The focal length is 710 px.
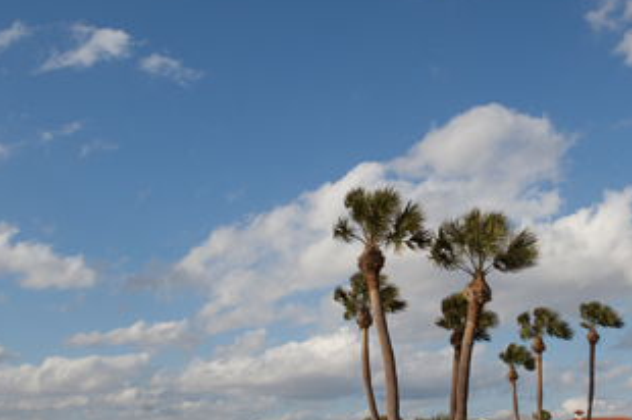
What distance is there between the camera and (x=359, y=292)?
38532 millimetres

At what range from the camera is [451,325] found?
1308 inches

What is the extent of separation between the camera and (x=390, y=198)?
913 inches

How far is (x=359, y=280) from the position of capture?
125ft

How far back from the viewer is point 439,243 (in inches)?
950

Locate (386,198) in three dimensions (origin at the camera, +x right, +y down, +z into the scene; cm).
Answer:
(238, -36, 2319)

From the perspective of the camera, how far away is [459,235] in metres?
23.3

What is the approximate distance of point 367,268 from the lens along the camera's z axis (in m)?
23.2

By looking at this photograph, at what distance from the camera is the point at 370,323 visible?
123 ft

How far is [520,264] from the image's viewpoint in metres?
23.1

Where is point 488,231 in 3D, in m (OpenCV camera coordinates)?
(5.69, 0.71, 22.64)
